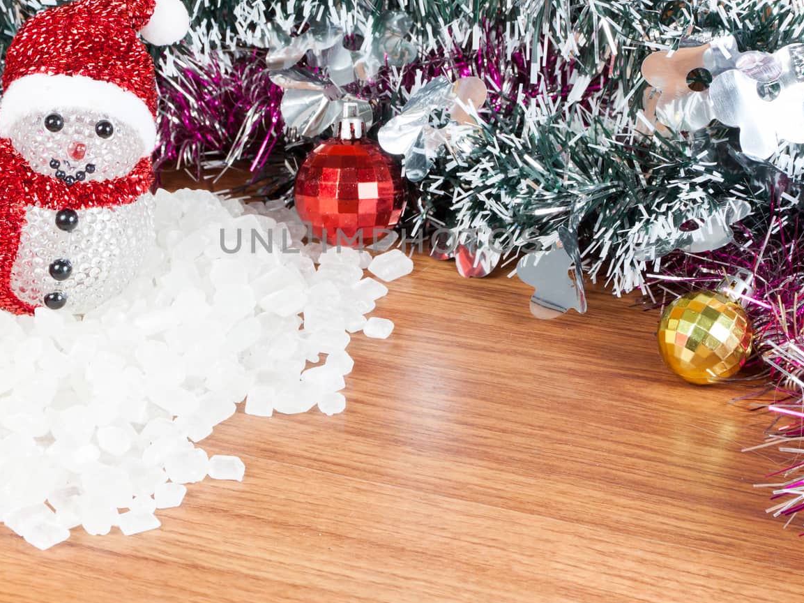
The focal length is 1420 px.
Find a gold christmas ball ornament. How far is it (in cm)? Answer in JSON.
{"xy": [705, 336], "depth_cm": 39.6}
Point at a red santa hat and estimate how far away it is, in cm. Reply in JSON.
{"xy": [93, 58], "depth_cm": 39.2}
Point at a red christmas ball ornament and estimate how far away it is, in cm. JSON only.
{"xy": [349, 188], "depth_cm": 46.5}
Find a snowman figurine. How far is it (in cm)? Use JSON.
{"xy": [65, 159], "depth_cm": 39.0}
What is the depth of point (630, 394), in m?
0.402
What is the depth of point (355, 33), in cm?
46.7
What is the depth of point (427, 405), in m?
0.395
